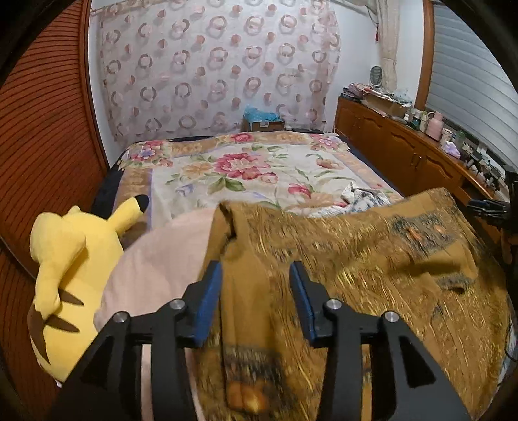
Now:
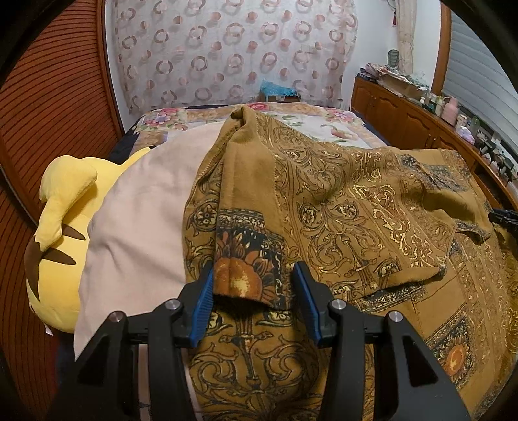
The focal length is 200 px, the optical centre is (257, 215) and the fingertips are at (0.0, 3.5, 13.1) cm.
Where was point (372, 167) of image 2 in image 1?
[362, 245]
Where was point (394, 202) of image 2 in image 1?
[378, 283]
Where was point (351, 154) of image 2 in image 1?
[342, 243]
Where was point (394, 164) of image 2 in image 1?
[384, 234]
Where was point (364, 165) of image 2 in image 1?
[354, 249]
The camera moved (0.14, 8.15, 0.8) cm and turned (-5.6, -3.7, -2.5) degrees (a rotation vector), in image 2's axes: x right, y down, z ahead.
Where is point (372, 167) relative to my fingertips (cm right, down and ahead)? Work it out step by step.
Same point in image 1: (362, 245)
Lens distortion: too large to triangulate
Depth by eye ≈ 20.4 cm
Right of the camera ≈ 13.7 cm
Down from the camera ≈ -5.7 cm
From the fingertips = (right, down, depth) − fingertips = (13.7, -5.7, 20.4) − (0.0, 3.5, 13.1) = (13.7, -9.2, 7.3) cm
Would the fingertips close on that exact spot? no
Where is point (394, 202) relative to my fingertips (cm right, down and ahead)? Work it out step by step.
Same point in image 1: (378, 283)
Lens distortion: too large to triangulate
Depth by eye ≈ 18.1 cm
Right of the camera ≈ 15.1 cm
Down from the camera ≈ -1.4 cm
From the fingertips = (right, down, depth) − fingertips = (15.1, -1.4, 18.1) − (0.0, 3.5, 13.1) = (15.1, -4.9, 5.0) cm
Would the fingertips close on that exact spot? no
